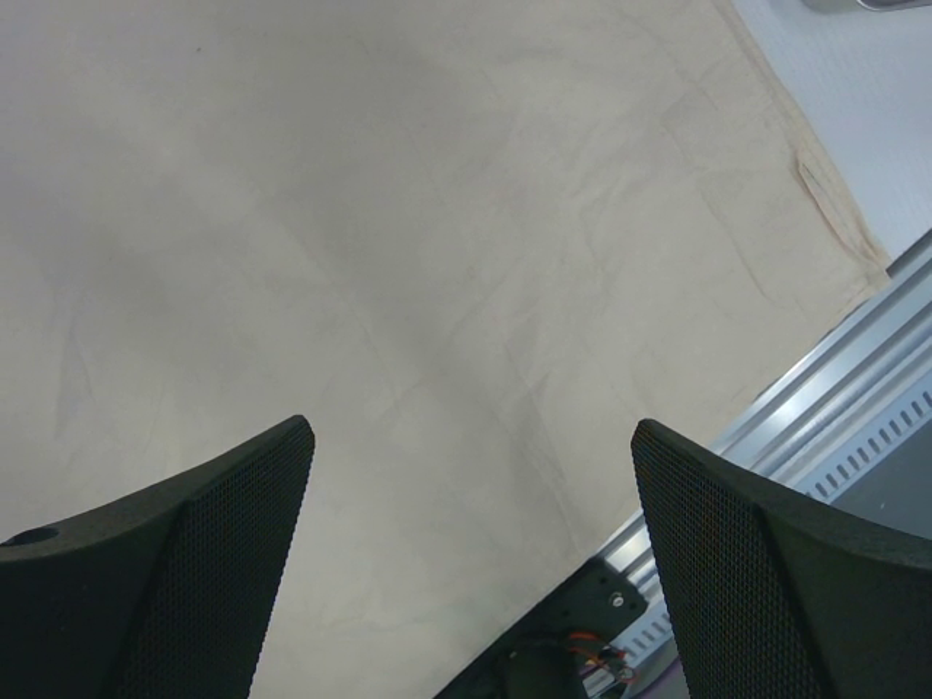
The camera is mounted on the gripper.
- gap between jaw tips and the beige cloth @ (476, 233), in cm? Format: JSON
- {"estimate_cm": 21.2}
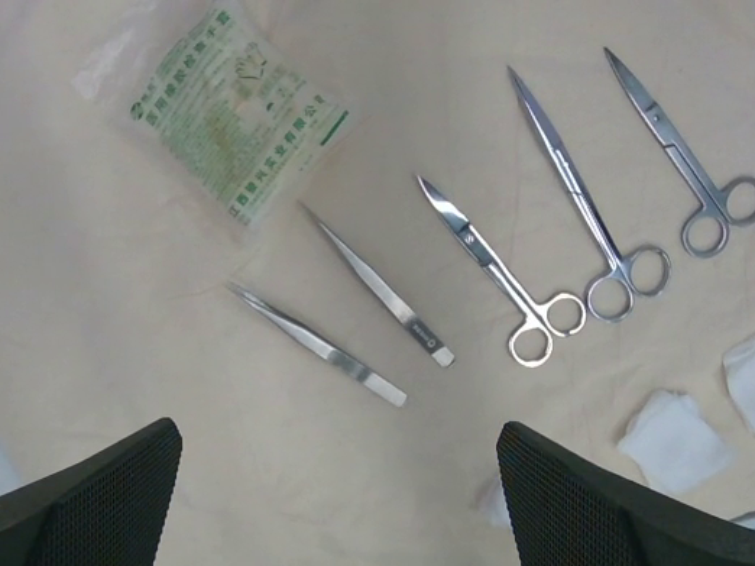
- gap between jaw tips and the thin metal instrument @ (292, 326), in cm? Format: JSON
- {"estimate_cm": 18.4}
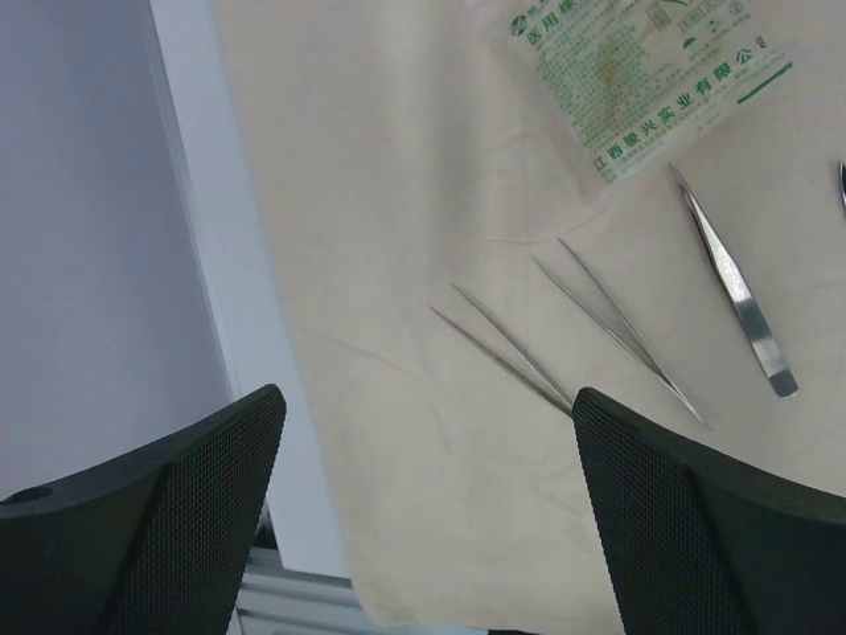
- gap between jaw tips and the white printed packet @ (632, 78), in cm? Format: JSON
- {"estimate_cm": 15.3}
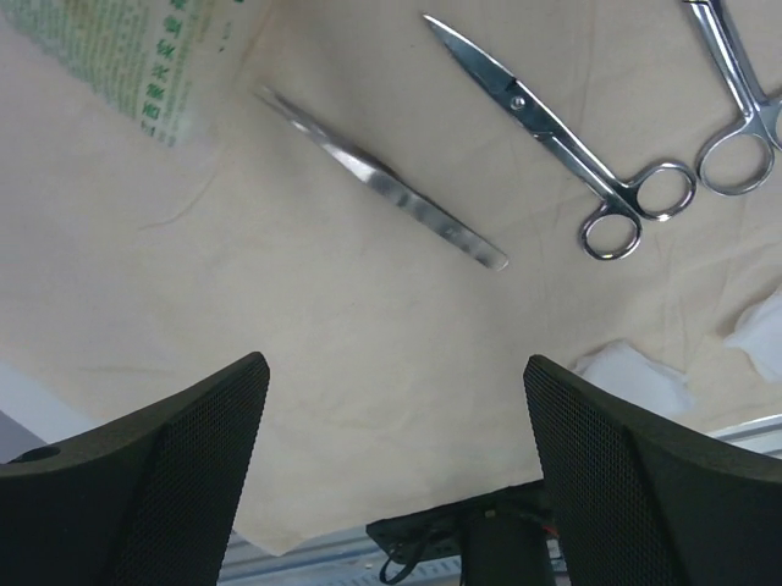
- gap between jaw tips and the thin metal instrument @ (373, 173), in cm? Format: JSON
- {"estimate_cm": 8.6}
